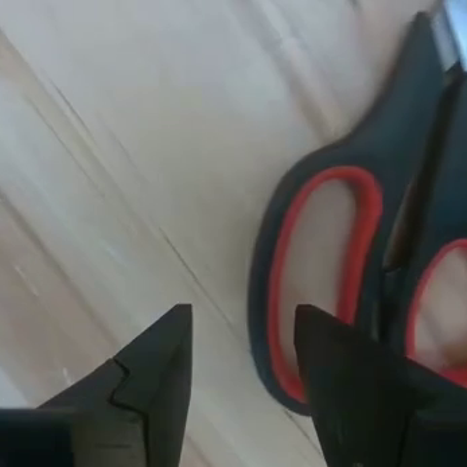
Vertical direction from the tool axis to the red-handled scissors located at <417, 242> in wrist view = Up.
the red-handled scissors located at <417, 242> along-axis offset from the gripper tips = 0.4 inches.
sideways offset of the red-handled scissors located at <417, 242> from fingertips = Right 1.7 inches.
